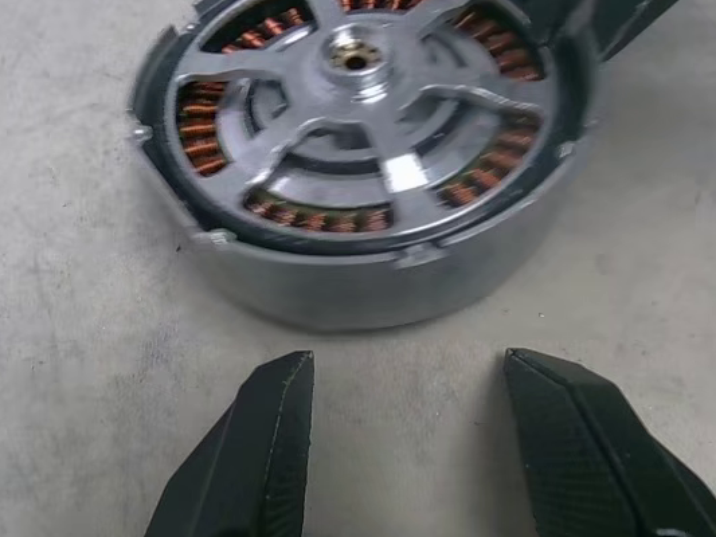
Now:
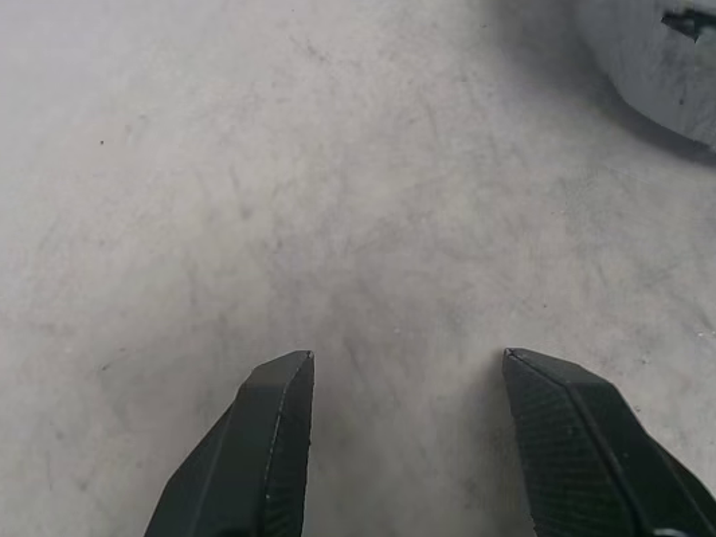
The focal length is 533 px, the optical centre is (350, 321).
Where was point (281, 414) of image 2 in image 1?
on the gripper
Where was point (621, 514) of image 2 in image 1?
on the gripper
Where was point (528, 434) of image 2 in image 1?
on the gripper
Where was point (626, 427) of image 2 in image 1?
on the gripper
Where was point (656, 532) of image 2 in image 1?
on the gripper
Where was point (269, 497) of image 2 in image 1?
on the gripper
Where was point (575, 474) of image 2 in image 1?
on the gripper
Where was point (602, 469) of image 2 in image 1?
on the gripper
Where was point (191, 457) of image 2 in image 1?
on the gripper
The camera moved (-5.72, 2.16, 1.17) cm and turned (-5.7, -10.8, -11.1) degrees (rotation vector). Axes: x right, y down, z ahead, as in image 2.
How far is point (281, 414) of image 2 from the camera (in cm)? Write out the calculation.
Match in image 1: it moves with the camera, so can't triangulate
Depth by eye: about 7.5 cm
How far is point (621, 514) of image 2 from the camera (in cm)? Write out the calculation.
Match in image 1: it moves with the camera, so can't triangulate
Depth by eye: about 6.2 cm
